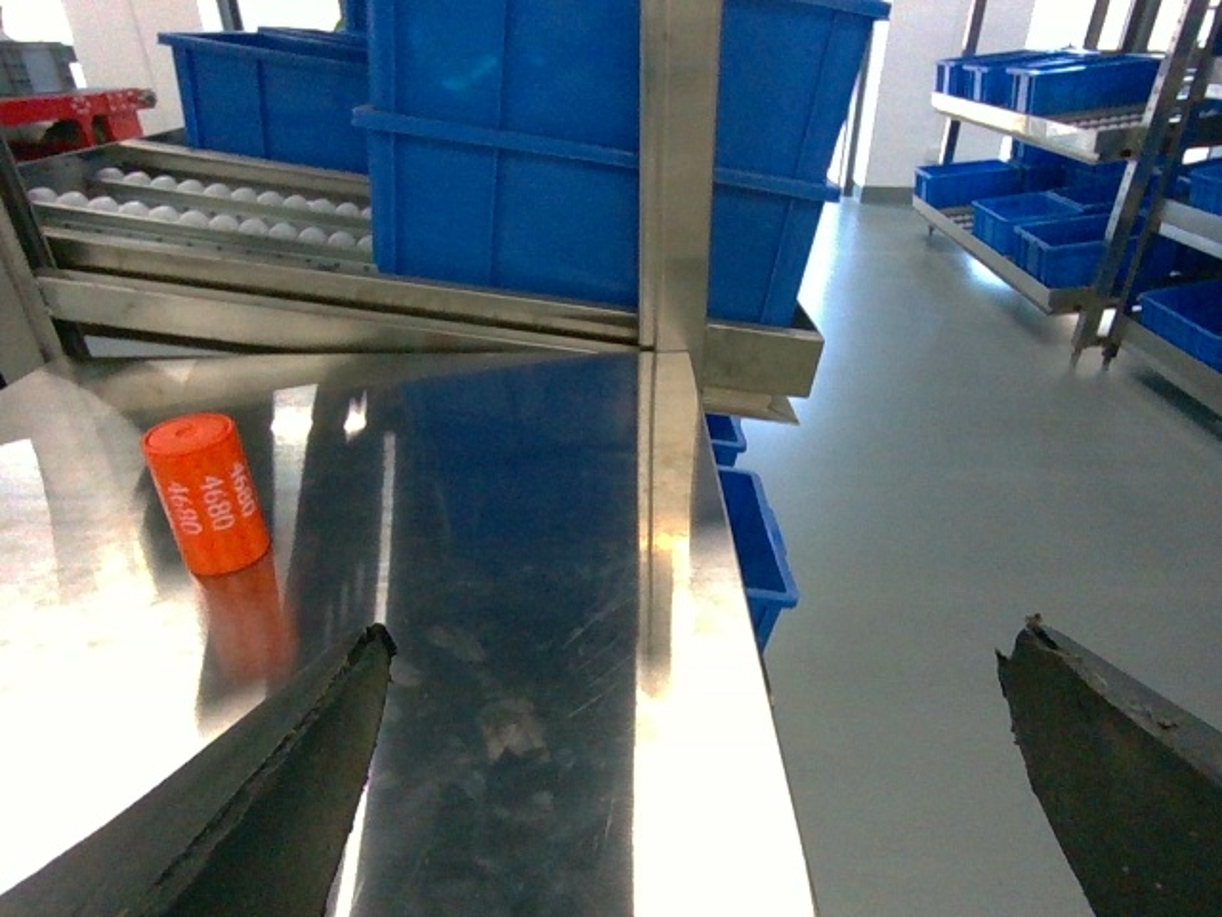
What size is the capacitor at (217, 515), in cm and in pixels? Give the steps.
Physical span: about 9.2 cm
Endpoints: (181, 417), (238, 569)
Apparent span = sqrt((238 - 181)^2 + (569 - 417)^2) = 162 px
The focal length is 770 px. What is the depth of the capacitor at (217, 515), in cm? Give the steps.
Distance from the camera = focal length * physical span / apparent span = 770 * 9.2 / 162 = 43.7 cm
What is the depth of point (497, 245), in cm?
79.5
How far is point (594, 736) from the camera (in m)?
0.34
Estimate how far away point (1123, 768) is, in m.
0.08
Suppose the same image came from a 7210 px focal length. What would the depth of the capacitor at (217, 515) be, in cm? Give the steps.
Distance from the camera = focal length * physical span / apparent span = 7210 * 9.2 / 162 = 409.5 cm
